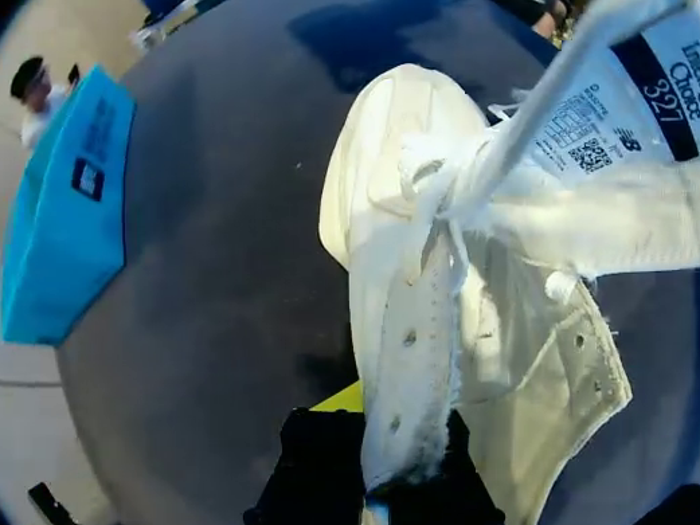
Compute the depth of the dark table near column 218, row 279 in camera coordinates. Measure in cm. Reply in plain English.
Somewhere near 23.5cm.

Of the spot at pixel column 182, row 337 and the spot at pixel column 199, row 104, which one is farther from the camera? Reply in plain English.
The spot at pixel column 199, row 104 is more distant.

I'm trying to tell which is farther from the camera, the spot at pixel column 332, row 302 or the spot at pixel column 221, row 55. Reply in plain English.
The spot at pixel column 221, row 55.

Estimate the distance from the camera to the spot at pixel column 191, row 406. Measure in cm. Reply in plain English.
Looks like 21.5cm.

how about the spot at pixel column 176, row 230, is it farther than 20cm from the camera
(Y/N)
Y

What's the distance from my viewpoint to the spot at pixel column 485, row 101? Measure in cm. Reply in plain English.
About 22.9cm.

